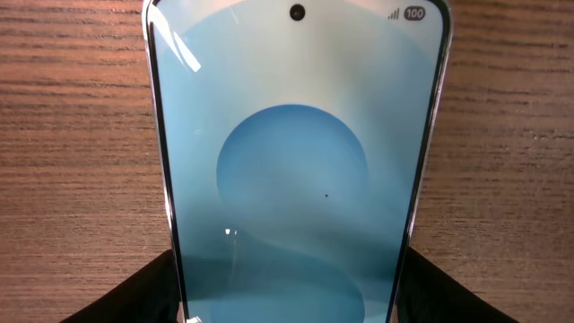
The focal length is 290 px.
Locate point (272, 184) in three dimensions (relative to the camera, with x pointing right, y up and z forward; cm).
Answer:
(-0.4, -0.6, 8.0)

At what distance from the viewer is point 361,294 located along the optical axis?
0.093 meters

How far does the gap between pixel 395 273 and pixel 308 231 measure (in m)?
0.029

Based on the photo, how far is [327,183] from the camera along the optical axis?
81 mm

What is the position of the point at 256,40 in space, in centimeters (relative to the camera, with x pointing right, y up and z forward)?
(-0.8, 2.9, 7.0)

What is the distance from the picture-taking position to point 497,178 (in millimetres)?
89

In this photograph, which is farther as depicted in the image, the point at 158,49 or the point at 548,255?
the point at 548,255

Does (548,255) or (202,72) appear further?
(548,255)

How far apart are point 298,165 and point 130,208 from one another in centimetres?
5.6

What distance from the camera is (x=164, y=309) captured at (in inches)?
3.20

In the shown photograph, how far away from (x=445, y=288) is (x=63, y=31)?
0.374ft

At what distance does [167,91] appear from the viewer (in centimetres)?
7.2

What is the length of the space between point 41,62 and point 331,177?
8.4 cm

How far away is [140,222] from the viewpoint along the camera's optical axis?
93mm

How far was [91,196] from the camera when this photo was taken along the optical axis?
0.090 metres

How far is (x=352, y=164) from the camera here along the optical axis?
0.260 ft

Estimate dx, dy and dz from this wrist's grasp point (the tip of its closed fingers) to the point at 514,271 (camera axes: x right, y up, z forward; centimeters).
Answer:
(8.1, -0.5, 0.6)

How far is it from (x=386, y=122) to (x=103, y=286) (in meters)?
0.109

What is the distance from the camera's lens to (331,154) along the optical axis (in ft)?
0.257

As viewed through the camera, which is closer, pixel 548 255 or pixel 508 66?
pixel 508 66

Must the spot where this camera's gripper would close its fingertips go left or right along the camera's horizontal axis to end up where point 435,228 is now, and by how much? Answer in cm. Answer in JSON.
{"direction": "right", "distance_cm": 5.0}

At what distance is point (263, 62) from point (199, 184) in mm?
36

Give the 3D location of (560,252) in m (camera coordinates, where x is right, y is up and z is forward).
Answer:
(0.093, -0.031, 0.099)

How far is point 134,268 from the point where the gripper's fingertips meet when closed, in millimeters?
52

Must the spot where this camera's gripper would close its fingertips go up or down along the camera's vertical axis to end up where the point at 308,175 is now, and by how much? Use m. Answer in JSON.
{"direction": "up", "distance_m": 0.030}
